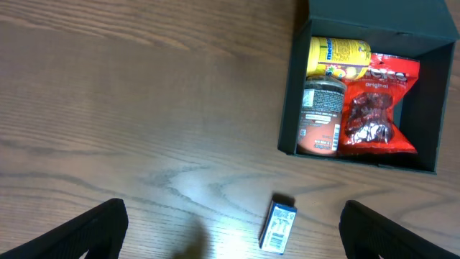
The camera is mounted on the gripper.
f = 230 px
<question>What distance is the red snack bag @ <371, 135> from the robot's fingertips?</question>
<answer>0.315m</answer>
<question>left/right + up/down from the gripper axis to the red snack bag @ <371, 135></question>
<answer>0.202m right, then 0.083m down</answer>
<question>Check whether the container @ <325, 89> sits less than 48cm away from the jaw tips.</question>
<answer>Yes</answer>
